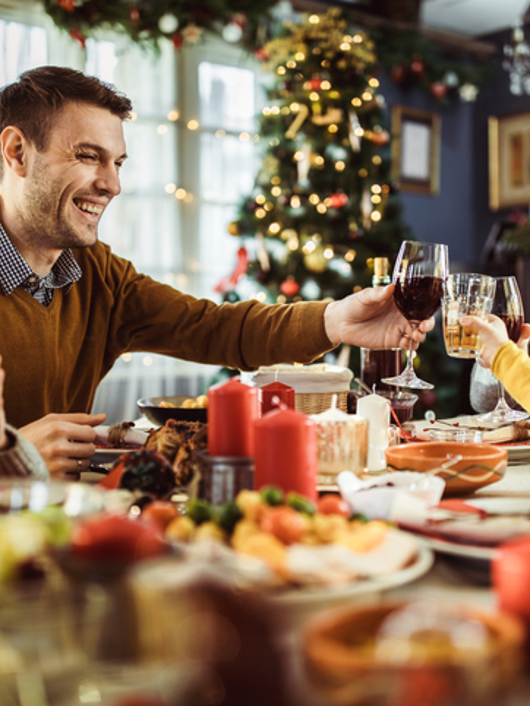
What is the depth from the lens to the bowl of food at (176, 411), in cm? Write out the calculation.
Edges: (139, 410), (206, 404)
True size parallel to the image plane ~ 14.0 cm
Size in the image = sqrt((206 - 139)**2 + (410 - 404)**2) = 67 px
Focal length ~ 820 px
Distance from the camera = focal length * true size / size in the image = 820 * 14.0 / 67 = 171.3 cm
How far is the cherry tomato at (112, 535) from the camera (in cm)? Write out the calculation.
Edges: (71, 538), (163, 541)
True size parallel to the image plane ~ 7.5 cm
Size in the image = sqrt((163 - 71)**2 + (541 - 538)**2) = 92 px
Distance from the camera = focal length * true size / size in the image = 820 * 7.5 / 92 = 66.8 cm
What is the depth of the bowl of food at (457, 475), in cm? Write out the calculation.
Edges: (387, 465), (507, 465)
True size parallel to the image plane ~ 19.6 cm
Size in the image = 507 - 387 = 120 px
Distance from the camera = focal length * true size / size in the image = 820 * 19.6 / 120 = 133.9 cm
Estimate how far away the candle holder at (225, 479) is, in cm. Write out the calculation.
Edges: (199, 479), (253, 479)
True size parallel to the image plane ~ 7.3 cm
Size in the image = 253 - 199 = 54 px
Distance from the camera = focal length * true size / size in the image = 820 * 7.3 / 54 = 110.9 cm
